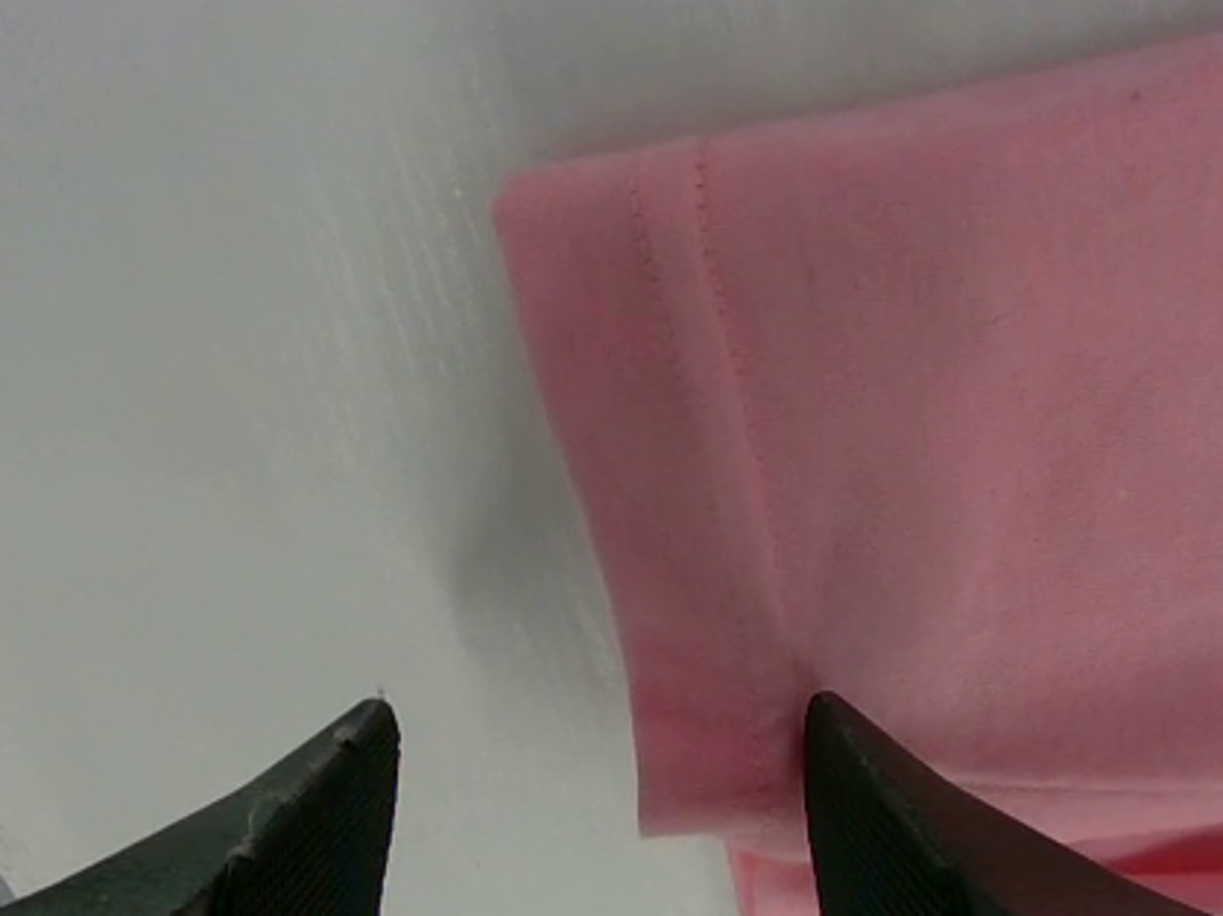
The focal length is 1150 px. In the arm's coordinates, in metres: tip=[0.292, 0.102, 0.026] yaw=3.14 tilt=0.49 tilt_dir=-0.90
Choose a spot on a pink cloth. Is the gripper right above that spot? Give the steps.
Pink cloth: at (1063, 414)
Going straight down, the gripper lands at: (620, 667)
Offset right in the image ~ 0.051 m
Offset up in the image ~ 0.042 m
Image right, in the arm's axes = (cos(yaw), sin(yaw)) = (cos(3.14), sin(3.14)) = (-1.000, 0.002)
Image up, in the arm's axes = (-sin(yaw), cos(yaw)) = (-0.002, -1.000)
Move = offset right * image right + offset up * image up = 0.051 * (-1.000, 0.002) + 0.042 * (-0.002, -1.000) = (-0.051, -0.042) m
Target = tip + move = (0.292, 0.102) + (-0.051, -0.042) = (0.241, 0.060) m
Distance to move = sqrt((-0.051)**2 + (-0.042)**2) = 0.066 m
Lined up (within 0.02 m)? 0.066 >= 0.02, so no
